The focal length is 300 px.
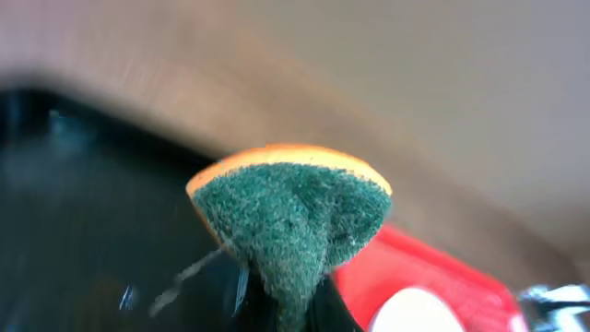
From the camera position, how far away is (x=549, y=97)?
0.442m

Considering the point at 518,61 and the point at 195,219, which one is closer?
the point at 195,219

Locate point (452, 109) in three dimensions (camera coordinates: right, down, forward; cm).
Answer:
(25.1, -9.3, 47.7)

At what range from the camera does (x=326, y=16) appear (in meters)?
0.373

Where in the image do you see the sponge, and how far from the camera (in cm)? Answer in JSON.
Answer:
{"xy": [290, 207], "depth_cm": 7.7}

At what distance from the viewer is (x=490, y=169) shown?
0.591 meters

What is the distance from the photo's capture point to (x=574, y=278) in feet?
2.793

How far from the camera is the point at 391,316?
1.003 feet

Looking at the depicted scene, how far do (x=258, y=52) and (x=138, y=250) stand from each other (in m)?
0.273

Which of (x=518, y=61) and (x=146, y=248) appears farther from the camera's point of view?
(x=518, y=61)

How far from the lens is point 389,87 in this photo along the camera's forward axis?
0.452 m

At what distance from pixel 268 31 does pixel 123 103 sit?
0.231m

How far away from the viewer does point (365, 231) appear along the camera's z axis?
0.084 metres

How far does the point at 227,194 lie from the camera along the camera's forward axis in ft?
0.258

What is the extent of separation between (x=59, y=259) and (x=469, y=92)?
20.18 inches

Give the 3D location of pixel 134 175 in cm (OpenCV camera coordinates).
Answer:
(-11.4, 0.6, 21.1)

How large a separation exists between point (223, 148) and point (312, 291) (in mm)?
220

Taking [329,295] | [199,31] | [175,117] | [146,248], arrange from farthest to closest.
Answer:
[199,31] → [175,117] → [146,248] → [329,295]
